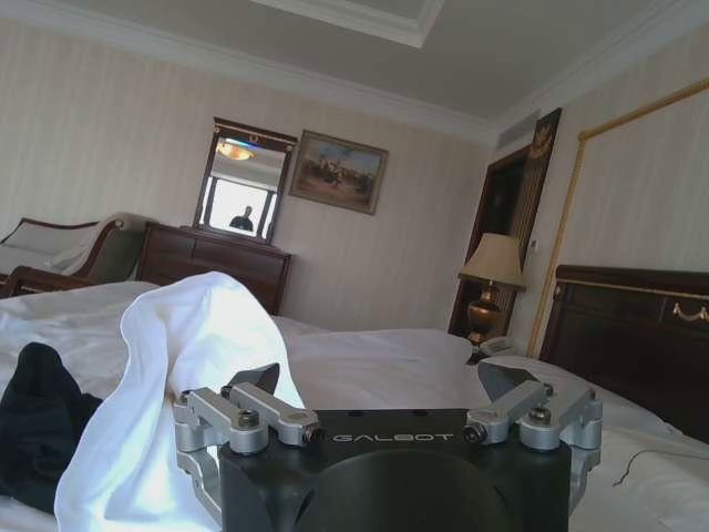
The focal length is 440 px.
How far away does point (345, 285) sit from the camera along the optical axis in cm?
389.7

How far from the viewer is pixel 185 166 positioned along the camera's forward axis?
146.81 inches

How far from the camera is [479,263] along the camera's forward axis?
2.680 meters

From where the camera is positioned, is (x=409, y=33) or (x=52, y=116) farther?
(x=52, y=116)

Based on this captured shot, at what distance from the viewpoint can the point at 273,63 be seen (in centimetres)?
373.4

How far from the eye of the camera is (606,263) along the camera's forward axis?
6.612 ft

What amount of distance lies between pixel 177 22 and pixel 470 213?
2.866 metres

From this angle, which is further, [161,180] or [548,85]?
[161,180]

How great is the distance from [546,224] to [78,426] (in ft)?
8.696

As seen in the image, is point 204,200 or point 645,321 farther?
point 204,200

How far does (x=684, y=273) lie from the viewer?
1523 millimetres

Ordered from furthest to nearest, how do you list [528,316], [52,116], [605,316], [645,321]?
[52,116]
[528,316]
[605,316]
[645,321]

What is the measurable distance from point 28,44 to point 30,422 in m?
4.317

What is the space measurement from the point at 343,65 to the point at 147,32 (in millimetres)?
1689

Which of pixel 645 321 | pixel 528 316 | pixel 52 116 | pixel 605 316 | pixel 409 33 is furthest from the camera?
pixel 52 116

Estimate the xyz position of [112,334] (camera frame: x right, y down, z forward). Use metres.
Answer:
(-0.634, 0.165, 1.132)

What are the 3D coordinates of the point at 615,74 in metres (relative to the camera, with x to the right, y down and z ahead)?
(1.380, -1.043, 2.309)

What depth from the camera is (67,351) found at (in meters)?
0.950

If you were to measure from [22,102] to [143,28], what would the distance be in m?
1.167

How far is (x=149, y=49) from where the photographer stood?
144.06 inches

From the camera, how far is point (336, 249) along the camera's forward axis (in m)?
3.877

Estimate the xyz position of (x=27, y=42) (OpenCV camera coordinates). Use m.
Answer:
(-2.693, -1.868, 3.566)

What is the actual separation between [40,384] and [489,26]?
2.796m
